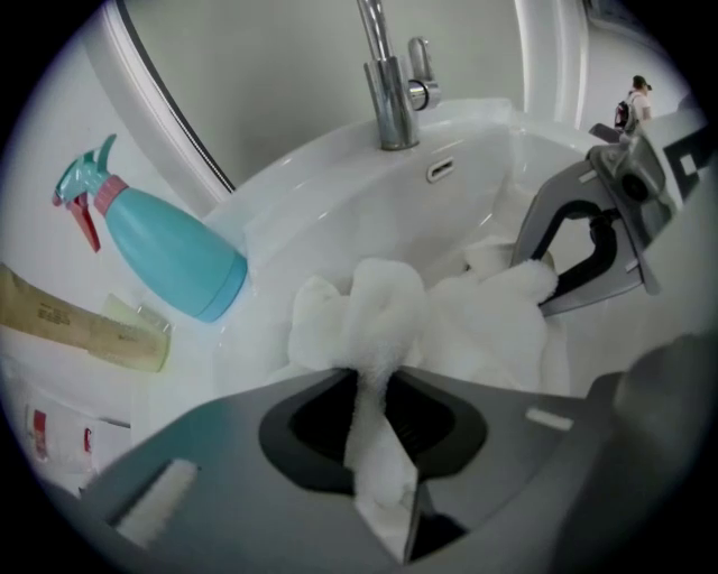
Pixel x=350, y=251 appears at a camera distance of 13 cm.
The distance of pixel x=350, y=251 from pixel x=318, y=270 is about 3 cm.
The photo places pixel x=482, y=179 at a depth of 16 cm.
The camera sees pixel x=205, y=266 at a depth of 10 cm.
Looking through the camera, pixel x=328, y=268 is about 12 cm away.
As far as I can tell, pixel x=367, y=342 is 10 cm from the camera.
